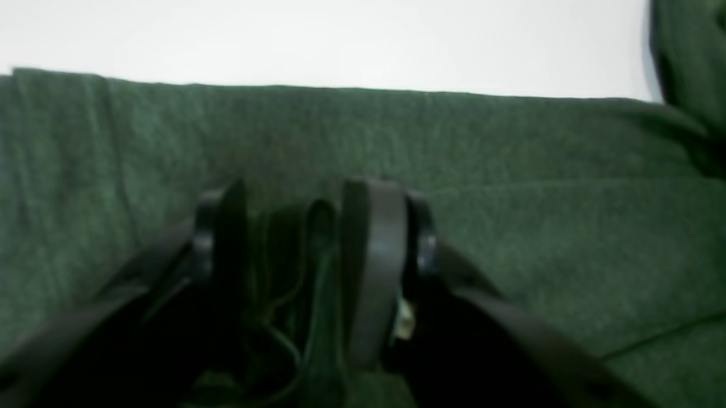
- Distance of the spot at pixel <330, 159> from the lens? Roughly is fine. Say it as you would aloud.
- Fifteen centimetres.
- Quick one: depth of the spot at pixel <328, 248>? Roughly is fine. Say it as you would aloud.
- Thirteen centimetres.
- Find the distance between the spot at pixel <21, 121> and the camera. Roughly is fine. Say it as you would aloud.
- Eleven centimetres.
